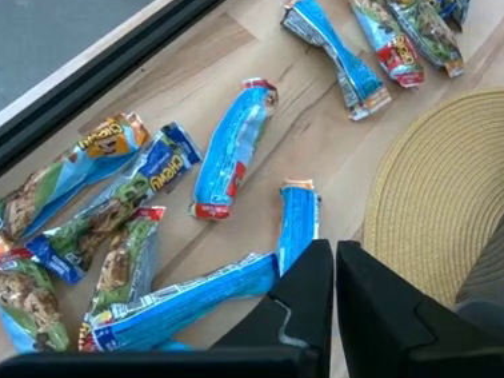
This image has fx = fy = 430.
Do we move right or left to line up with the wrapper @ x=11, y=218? Left.
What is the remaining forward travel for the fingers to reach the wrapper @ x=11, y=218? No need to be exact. Approximately 6in.
